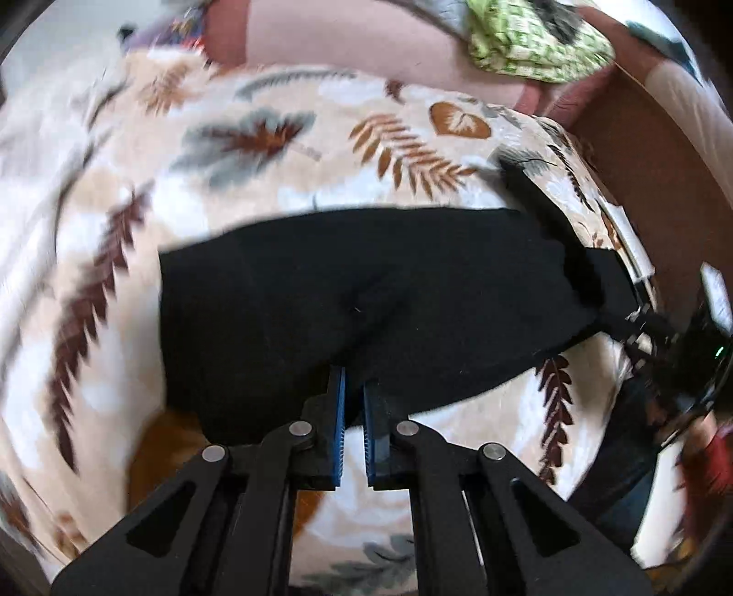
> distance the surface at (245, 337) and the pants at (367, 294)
~6.9 centimeters
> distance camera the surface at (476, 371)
Somewhere near 17.4 centimeters.
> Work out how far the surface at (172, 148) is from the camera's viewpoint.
The depth is 20.8 centimeters.
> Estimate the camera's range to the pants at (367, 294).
Somewhere near 15.5 centimeters.
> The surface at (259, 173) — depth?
Roughly 22.3 centimeters.
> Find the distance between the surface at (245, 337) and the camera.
That's 12.8 centimeters.
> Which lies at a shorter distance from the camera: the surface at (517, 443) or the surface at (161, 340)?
The surface at (161, 340) is nearer.
